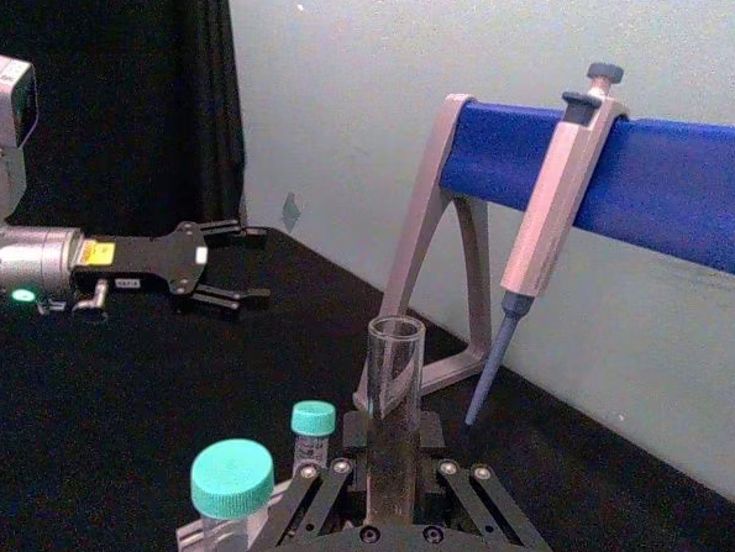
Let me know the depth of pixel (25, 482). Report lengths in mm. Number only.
346
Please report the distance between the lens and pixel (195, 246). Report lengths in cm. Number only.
40.4
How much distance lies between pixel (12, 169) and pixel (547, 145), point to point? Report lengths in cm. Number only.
34.4
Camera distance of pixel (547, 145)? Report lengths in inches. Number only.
12.2
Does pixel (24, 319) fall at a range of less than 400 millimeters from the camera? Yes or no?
No
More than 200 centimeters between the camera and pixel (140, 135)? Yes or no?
No
